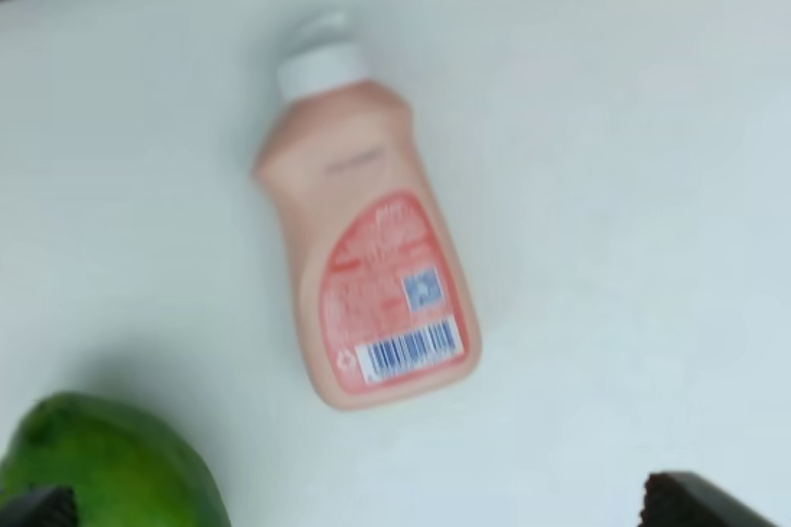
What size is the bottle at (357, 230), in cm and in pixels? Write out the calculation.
Physical size ≈ 11.2 cm
Edges: (299, 33), (407, 395)
Apparent size = sqrt((407 - 299)^2 + (395 - 33)^2) = 378 px
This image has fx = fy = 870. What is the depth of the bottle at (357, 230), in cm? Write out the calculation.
Distance = focal length * physical size / apparent size = 870 * 11.2 / 378 = 25.8 cm
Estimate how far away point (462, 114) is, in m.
0.271
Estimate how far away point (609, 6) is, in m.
0.267
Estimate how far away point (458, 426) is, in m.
0.285
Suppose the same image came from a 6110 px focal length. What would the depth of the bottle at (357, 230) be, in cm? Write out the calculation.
Distance = focal length * physical size / apparent size = 6110 * 11.2 / 378 = 181.0 cm
